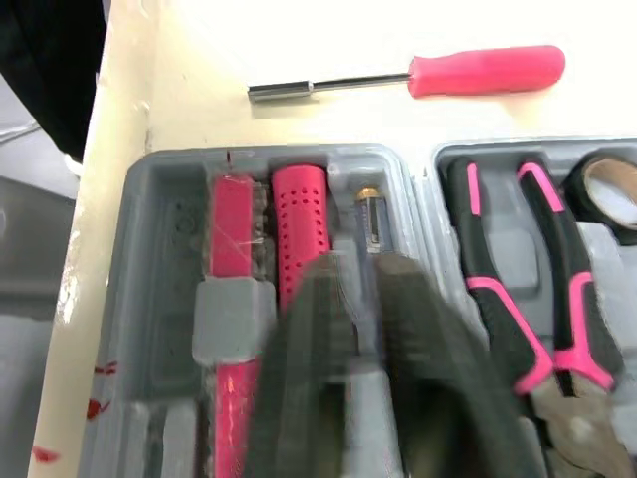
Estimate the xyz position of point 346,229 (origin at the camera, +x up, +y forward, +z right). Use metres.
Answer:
(0.003, 0.161, 0.012)

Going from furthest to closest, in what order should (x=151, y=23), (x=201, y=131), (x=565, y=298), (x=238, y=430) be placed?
(x=151, y=23)
(x=201, y=131)
(x=565, y=298)
(x=238, y=430)

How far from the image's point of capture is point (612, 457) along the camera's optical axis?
0.411 feet

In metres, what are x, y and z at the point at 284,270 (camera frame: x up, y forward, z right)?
(-0.012, 0.148, -0.013)

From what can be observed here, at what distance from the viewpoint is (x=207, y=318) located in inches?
5.41

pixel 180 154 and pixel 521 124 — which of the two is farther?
pixel 521 124

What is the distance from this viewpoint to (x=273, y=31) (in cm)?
22.4

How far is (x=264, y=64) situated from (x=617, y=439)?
22.5 centimetres

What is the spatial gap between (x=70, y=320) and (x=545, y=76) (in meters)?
0.256

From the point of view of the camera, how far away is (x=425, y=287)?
7.3 cm

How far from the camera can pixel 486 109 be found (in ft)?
0.670

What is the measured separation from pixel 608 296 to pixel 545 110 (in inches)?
4.22

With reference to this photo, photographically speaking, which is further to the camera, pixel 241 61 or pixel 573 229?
pixel 241 61

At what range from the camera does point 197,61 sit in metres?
0.213

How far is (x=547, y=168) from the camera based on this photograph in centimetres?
17.6

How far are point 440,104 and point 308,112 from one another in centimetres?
7.0

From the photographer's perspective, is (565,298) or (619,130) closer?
(565,298)

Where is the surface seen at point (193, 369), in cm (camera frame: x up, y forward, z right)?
(-4.7, 13.7, -4.4)

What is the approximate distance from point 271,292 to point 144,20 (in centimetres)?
18.7

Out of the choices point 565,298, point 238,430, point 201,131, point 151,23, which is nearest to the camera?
point 238,430

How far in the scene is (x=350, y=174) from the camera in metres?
0.166

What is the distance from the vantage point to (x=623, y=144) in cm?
17.8

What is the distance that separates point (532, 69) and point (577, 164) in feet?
0.205
